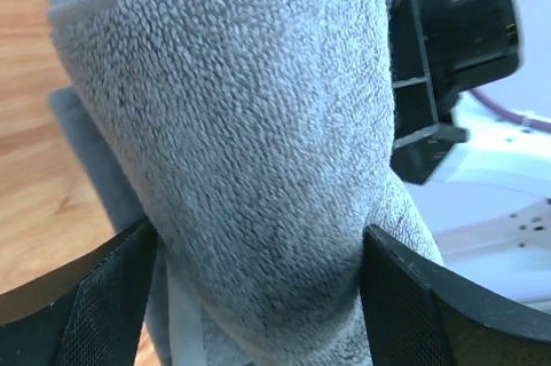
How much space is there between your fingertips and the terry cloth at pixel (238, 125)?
approx. 6 centimetres
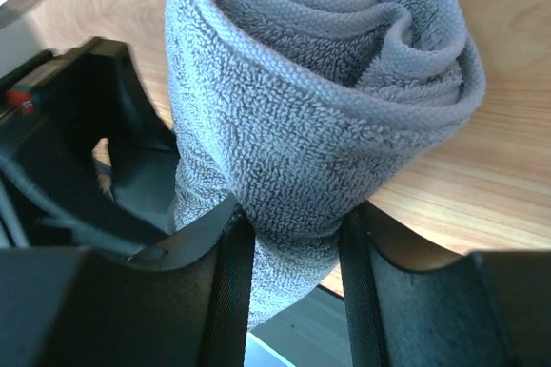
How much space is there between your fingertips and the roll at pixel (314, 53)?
approx. 7 centimetres
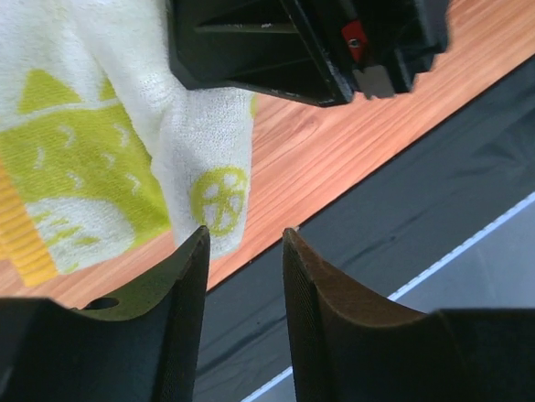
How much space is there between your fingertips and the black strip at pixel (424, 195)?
approx. 16 centimetres
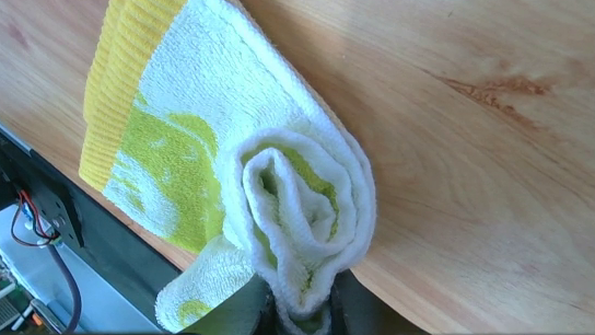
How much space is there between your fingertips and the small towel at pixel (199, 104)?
approx. 6 centimetres
